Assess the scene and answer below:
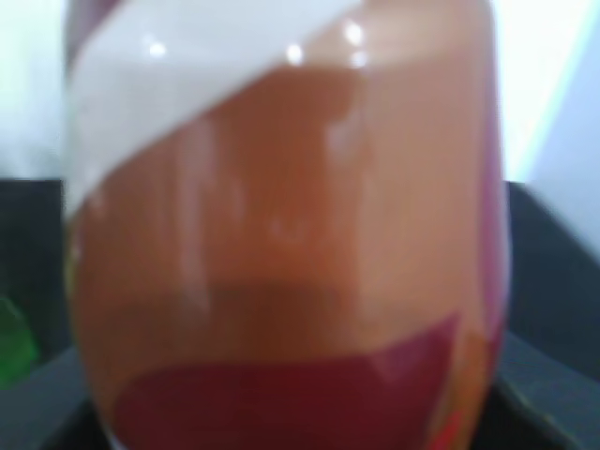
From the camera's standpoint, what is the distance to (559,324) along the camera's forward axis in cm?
24.2

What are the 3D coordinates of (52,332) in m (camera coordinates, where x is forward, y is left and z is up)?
(0.226, 0.121, -0.061)

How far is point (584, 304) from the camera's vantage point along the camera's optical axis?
258mm

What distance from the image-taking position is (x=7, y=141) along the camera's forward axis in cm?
35.1

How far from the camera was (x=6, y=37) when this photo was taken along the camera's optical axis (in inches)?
13.76

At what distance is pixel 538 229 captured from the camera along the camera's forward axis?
0.318 m

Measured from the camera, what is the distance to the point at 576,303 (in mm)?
259

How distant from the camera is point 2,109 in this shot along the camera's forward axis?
35.3 cm

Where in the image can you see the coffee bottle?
(282, 235)

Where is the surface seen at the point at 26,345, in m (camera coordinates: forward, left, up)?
(0.210, 0.124, -0.062)

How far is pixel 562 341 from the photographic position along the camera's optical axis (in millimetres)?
239
